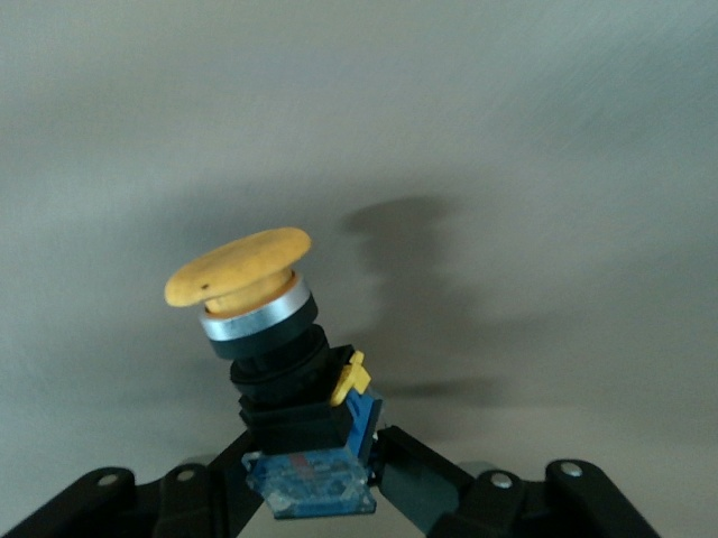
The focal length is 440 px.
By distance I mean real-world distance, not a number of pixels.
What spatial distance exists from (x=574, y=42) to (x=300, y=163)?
9.8cm

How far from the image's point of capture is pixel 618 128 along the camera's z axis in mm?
137

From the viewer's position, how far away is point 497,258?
0.16 m

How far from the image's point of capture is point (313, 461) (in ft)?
0.37

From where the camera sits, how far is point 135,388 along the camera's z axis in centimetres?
19.5

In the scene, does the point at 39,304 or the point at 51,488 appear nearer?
the point at 39,304

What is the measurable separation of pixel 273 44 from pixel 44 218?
0.12m

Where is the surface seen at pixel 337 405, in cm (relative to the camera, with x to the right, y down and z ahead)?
(-0.6, 3.3, 10.7)

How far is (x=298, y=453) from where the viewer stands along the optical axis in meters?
0.11

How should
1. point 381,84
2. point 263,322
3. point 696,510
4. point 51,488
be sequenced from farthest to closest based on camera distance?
point 51,488 → point 696,510 → point 381,84 → point 263,322

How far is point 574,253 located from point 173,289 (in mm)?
129

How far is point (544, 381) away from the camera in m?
0.17

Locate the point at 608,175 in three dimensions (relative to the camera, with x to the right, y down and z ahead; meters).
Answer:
(0.081, -0.031, 0.142)

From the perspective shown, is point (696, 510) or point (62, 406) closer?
point (696, 510)

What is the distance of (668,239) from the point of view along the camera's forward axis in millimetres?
143

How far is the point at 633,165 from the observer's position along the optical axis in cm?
13.9

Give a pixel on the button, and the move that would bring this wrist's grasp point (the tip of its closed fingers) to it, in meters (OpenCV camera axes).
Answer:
(281, 359), offset (-0.009, -0.038, -0.057)

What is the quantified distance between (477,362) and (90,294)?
0.17m
